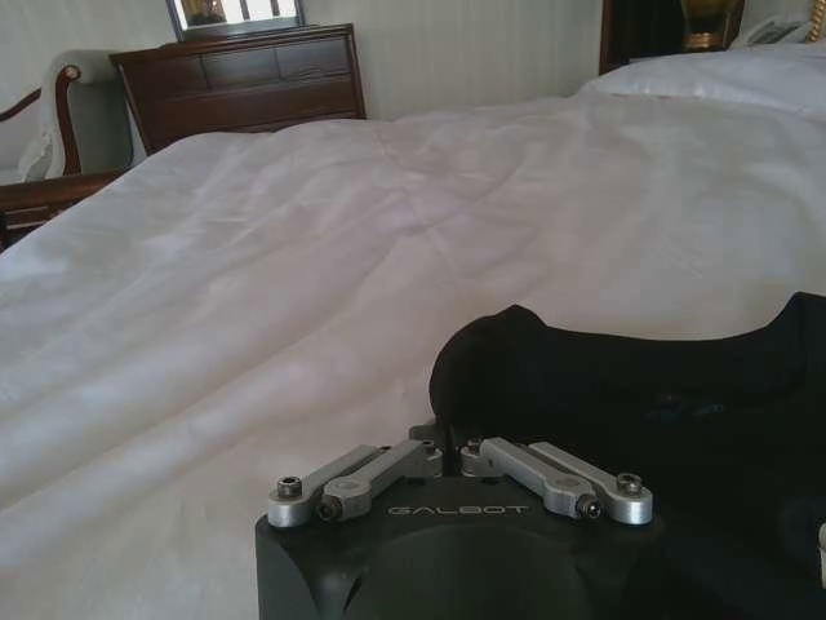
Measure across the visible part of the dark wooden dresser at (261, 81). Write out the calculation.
True span ≈ 113.0 cm
Edge pixels: (130, 103), (358, 66)
Span in the image = √((358 - 130)² + (103 - 66)²) = 231 px
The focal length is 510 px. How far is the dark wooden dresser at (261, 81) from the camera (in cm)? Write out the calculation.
Depth = focal length × true span / span in the image = 510 × 113.0 / 231 = 249.5 cm
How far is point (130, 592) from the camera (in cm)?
17.9
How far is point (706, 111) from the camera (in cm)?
85.2
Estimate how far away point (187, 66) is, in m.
2.43
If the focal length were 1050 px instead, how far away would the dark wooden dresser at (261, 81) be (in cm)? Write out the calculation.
Depth = focal length × true span / span in the image = 1050 × 113.0 / 231 = 513.6 cm
